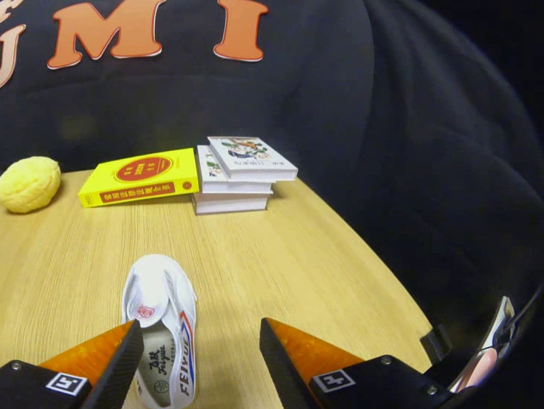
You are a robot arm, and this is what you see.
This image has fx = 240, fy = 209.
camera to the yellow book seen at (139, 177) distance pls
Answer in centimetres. about 45.9 cm
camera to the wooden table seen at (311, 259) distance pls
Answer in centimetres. about 39.9 cm
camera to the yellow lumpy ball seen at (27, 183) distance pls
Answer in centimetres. about 31.4 cm
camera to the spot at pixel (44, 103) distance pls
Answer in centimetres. about 44.3 cm
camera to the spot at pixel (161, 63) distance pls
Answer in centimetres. about 55.5 cm
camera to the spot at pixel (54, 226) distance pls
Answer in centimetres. about 33.7 cm
